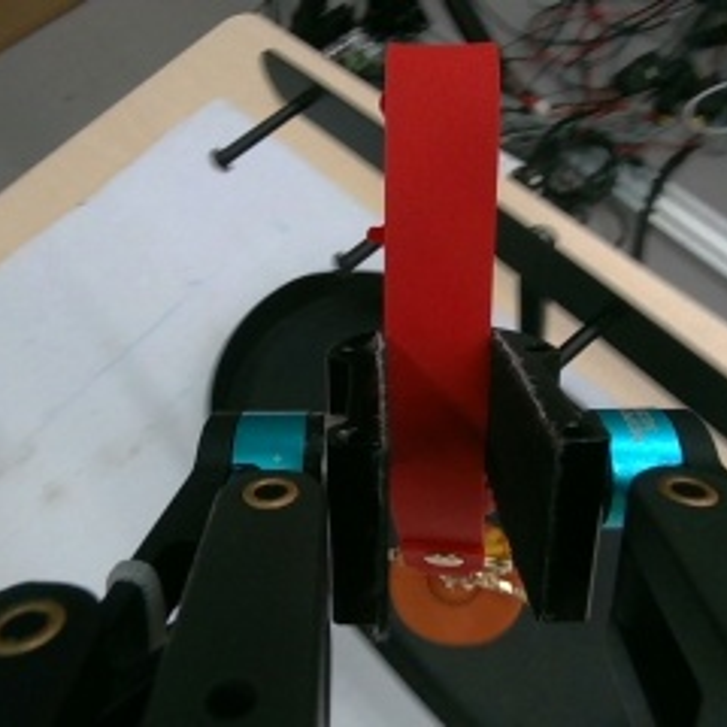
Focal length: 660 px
The width across the red strap seen at (x=443, y=77) works out to 17 millimeters.
The object referred to as the red strap seen at (x=443, y=77) is roughly 93 millimeters long.
The distance between the lens and the red strap seen at (x=443, y=77) is 97 millimeters.
